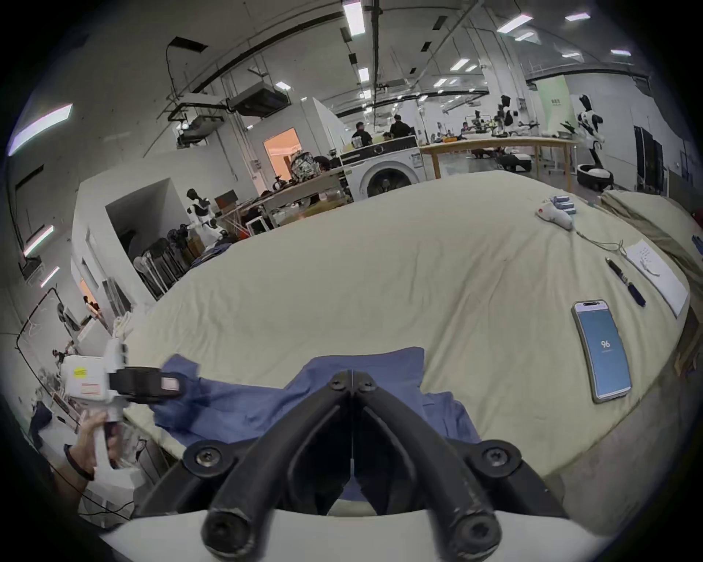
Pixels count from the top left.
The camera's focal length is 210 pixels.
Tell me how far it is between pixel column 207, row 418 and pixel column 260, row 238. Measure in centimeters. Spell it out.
one hundred one centimetres
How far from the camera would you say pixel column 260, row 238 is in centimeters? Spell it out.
one hundred nine centimetres
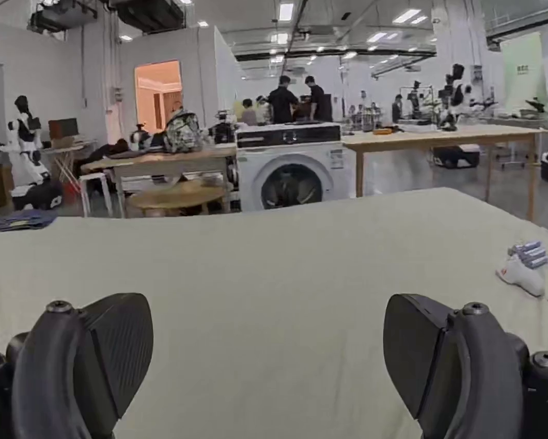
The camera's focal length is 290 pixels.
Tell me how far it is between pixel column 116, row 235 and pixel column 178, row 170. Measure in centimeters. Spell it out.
eighty-seven centimetres
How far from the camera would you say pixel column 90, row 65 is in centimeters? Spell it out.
four hundred ninety-one centimetres
